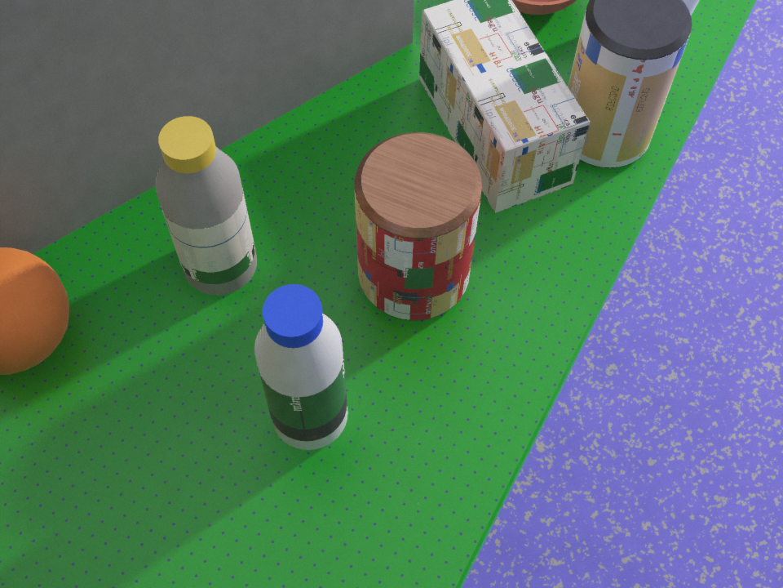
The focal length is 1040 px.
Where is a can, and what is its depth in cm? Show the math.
Pixel: (416, 224)
Endpoints: (356, 226), (475, 226)
Span in pixels = 475 − 356 = 119 px
Actual span ≈ 7.0 cm
Distance from the camera = focal length × actual span ÷ span in pixels = 1040 × 7.0 ÷ 119 = 61.2 cm
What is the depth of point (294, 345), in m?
0.53
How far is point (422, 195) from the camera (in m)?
0.59
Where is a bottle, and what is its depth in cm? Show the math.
Pixel: (302, 368)
Endpoints: (260, 376), (342, 357)
Span in pixels = √((342 − 260)² + (376 − 357)²) = 84 px
Actual span ≈ 4.6 cm
Distance from the camera = focal length × actual span ÷ span in pixels = 1040 × 4.6 ÷ 84 = 57.0 cm
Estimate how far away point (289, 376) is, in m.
0.55
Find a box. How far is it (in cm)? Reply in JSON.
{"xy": [501, 99], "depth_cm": 67.6}
